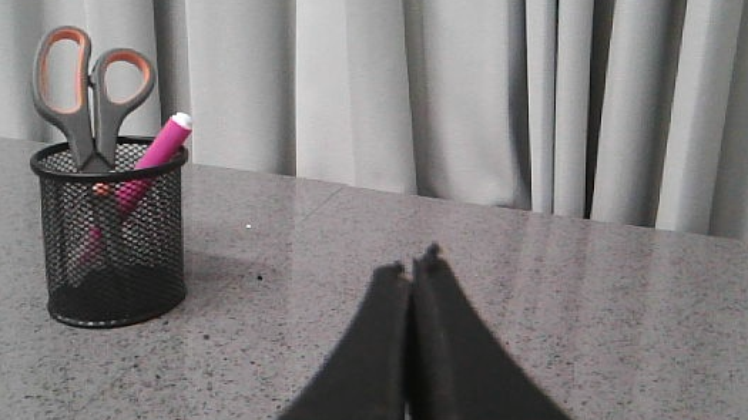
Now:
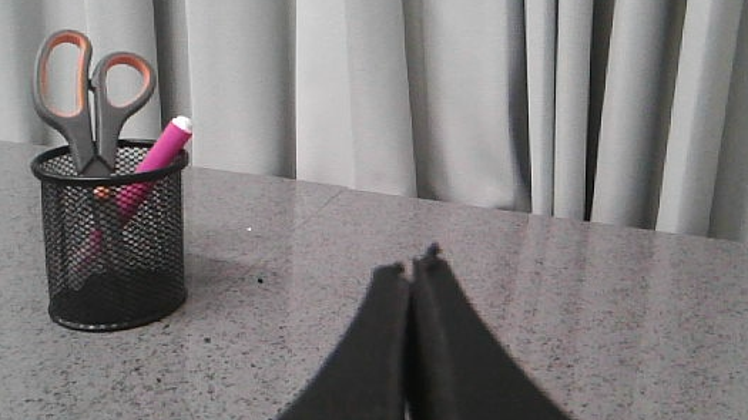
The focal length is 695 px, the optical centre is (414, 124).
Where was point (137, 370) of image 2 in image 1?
[136, 367]
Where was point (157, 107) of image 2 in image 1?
[156, 104]
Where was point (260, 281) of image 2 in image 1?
[259, 278]
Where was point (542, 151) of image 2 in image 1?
[542, 149]
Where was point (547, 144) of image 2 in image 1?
[548, 142]
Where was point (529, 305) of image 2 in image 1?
[529, 303]
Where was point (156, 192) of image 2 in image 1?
[155, 189]
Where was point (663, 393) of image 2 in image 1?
[663, 391]
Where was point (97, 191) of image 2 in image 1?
[96, 187]
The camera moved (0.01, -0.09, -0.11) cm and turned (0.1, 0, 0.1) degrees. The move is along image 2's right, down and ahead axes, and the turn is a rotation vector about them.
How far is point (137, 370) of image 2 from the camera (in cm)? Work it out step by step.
Same point in image 1: (136, 367)
Lens distortion: small
Corrected for the turn = (136, 367) rotated by (-0.1, 0, -0.1) degrees = (136, 369)
Parallax in x = 136 - 137 = -1 px, too small to triangulate
Depth ≈ 38.4 cm
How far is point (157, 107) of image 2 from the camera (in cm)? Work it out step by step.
Same point in image 1: (156, 104)
Lens distortion: small
Corrected for the turn = (156, 104) rotated by (-0.1, 0, -0.1) degrees = (156, 106)
Parallax in x = 156 - 157 = -1 px, too small to triangulate
Depth ≈ 76.6 cm
